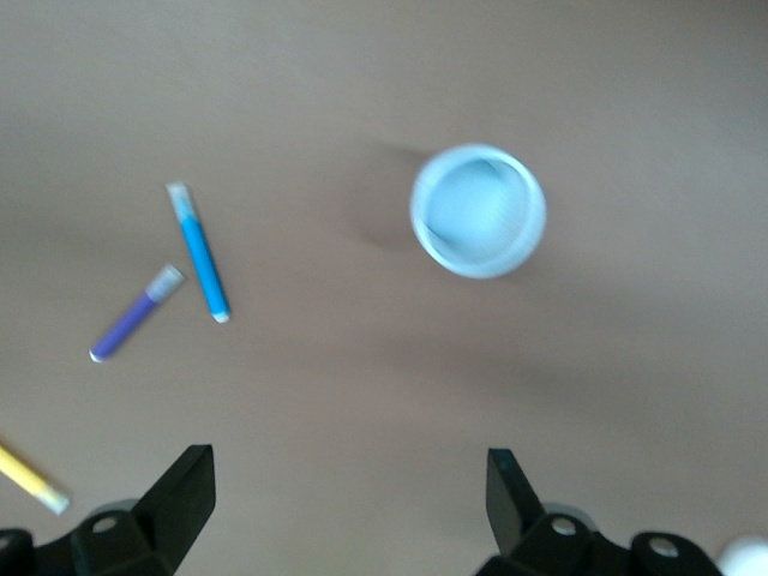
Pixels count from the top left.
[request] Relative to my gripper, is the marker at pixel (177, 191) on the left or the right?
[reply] left
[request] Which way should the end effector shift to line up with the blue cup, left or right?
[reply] right
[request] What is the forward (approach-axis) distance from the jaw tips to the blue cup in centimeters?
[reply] 26.5 centimeters
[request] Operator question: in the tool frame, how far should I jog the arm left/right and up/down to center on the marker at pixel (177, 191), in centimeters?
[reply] 17.7 centimeters left / 11.9 centimeters up
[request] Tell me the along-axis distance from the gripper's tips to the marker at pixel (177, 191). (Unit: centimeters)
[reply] 27.4 centimeters
